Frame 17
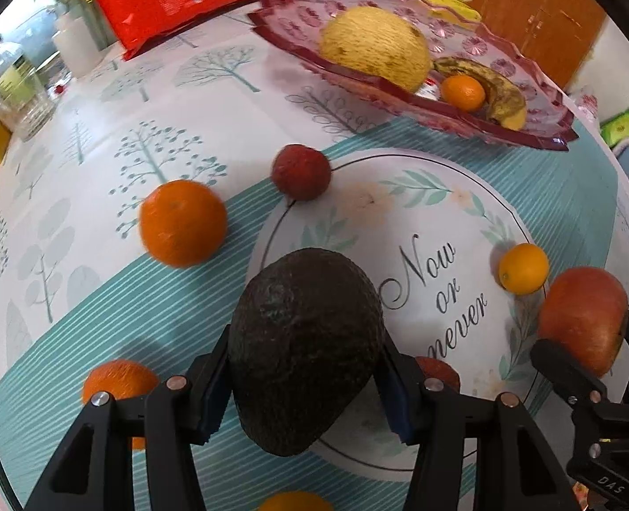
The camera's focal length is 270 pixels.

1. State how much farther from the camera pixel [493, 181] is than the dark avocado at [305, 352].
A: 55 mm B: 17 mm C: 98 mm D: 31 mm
C
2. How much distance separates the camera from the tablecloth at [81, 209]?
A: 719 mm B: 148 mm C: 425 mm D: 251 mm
B
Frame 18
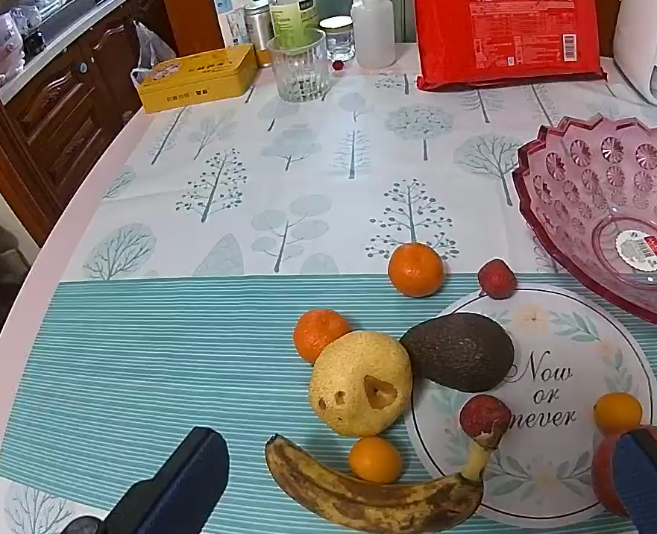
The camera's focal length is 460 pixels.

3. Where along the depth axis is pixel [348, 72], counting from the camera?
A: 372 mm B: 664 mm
B
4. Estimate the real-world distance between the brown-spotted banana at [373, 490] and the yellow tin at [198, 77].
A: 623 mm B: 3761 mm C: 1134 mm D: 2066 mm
A
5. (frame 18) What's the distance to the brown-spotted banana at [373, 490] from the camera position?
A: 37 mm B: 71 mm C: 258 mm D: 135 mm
C
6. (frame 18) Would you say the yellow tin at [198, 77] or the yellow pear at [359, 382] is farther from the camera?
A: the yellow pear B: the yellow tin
B
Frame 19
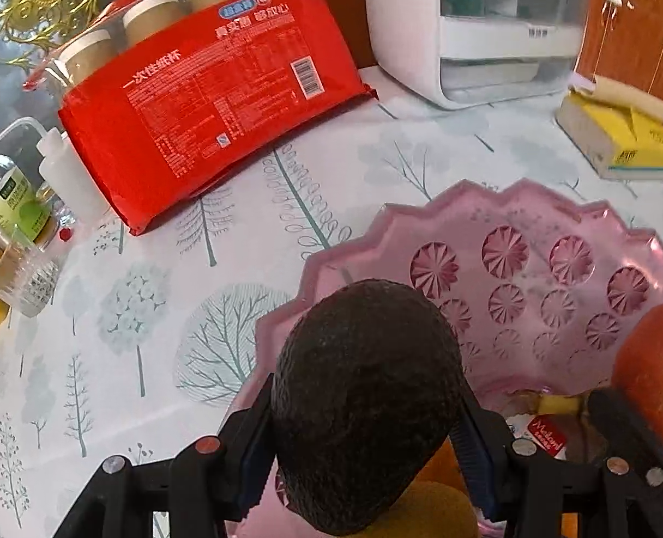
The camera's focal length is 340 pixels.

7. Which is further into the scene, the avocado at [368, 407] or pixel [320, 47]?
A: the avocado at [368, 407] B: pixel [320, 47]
B
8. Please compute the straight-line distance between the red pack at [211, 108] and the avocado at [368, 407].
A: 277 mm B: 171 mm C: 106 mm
A
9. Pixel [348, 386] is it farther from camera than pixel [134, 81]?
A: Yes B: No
B
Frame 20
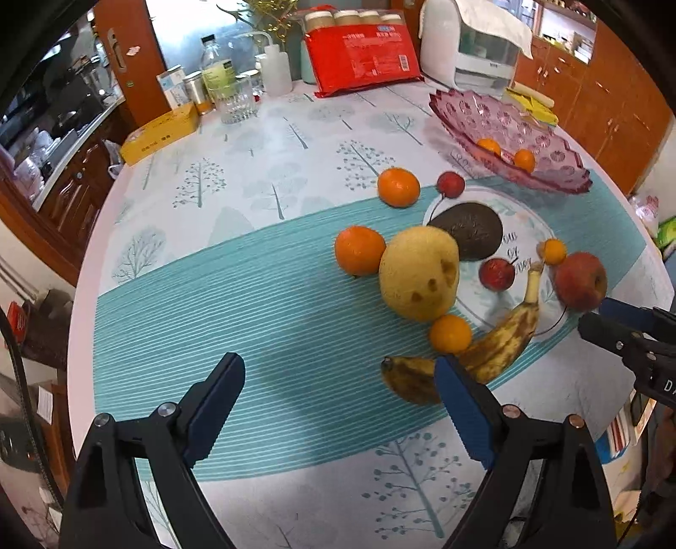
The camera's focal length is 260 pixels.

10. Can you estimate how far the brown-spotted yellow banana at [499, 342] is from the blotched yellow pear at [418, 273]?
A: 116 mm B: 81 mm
B
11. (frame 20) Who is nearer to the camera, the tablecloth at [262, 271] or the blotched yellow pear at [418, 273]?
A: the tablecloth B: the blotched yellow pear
B
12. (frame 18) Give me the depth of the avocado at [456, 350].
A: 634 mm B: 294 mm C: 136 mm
B
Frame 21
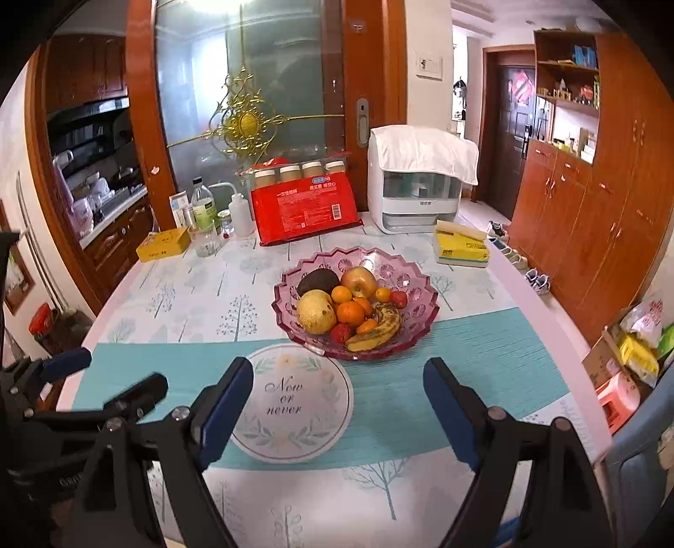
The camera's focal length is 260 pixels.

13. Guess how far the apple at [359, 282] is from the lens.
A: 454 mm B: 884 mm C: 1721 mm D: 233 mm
A
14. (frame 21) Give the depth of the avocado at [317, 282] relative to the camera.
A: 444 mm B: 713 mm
A
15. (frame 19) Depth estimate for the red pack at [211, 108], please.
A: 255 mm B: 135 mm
A
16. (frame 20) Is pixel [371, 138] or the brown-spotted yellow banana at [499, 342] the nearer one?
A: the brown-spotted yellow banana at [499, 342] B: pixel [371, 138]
A
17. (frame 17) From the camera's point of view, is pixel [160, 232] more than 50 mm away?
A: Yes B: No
A
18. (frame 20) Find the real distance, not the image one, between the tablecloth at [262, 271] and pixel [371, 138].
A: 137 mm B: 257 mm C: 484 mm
B
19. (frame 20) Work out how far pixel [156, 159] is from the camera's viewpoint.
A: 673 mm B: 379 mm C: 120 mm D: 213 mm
B
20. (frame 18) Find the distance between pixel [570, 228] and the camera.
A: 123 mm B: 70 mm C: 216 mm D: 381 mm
D
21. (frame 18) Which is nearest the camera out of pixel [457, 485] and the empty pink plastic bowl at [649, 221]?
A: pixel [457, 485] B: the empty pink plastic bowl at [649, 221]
A
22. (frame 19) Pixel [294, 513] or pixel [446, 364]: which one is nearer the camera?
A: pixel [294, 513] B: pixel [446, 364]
B
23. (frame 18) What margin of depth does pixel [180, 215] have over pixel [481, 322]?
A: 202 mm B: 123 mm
A
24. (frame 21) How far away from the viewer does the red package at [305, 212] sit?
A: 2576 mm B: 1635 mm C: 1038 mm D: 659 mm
D
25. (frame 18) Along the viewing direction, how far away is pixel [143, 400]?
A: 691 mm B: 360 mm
B
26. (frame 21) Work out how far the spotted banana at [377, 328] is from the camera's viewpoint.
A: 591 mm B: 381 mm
B
